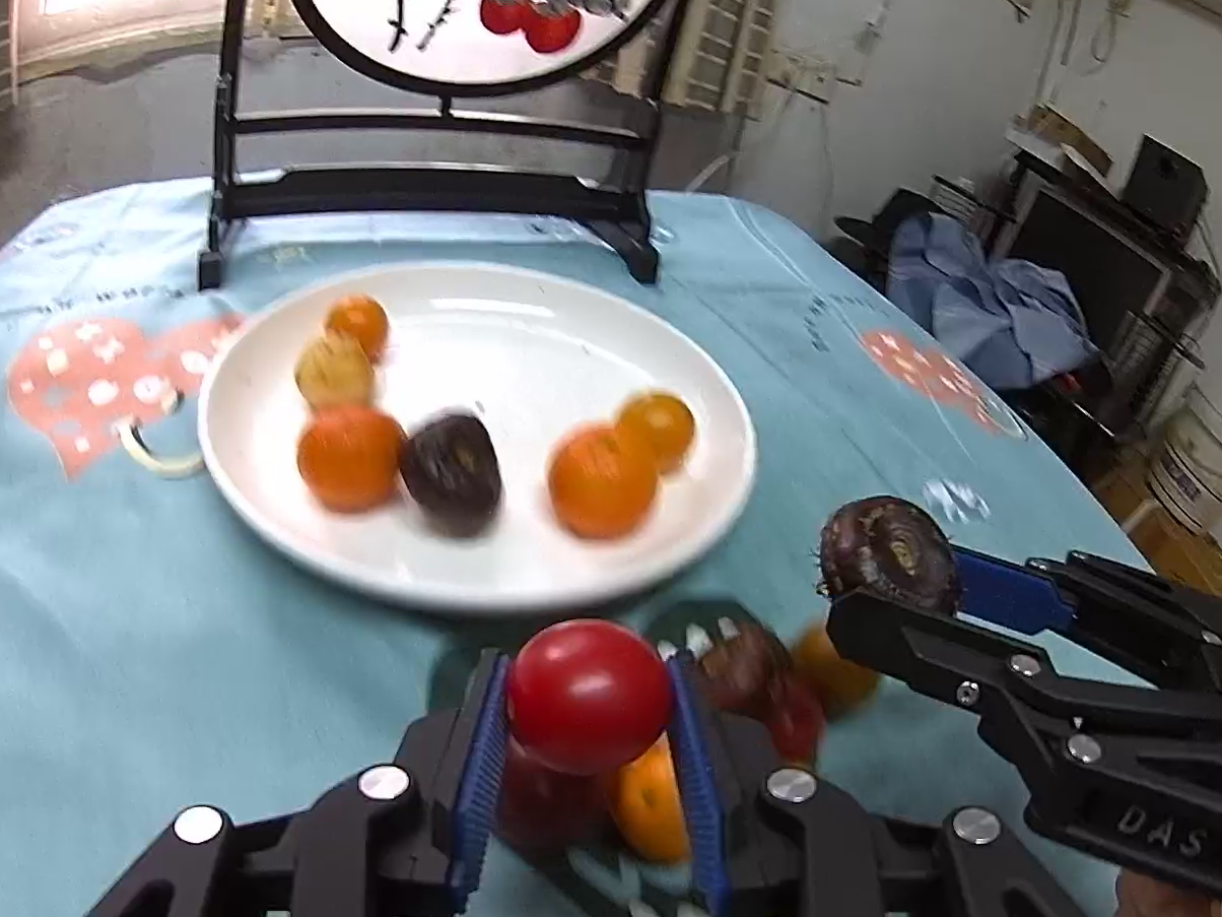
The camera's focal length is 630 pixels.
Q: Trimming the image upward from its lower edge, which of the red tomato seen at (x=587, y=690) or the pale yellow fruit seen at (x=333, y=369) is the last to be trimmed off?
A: the pale yellow fruit
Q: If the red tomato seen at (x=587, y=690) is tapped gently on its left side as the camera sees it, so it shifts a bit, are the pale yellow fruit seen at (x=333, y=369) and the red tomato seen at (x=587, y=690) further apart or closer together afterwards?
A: further apart
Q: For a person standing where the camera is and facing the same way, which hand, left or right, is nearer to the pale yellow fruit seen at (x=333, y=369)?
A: left
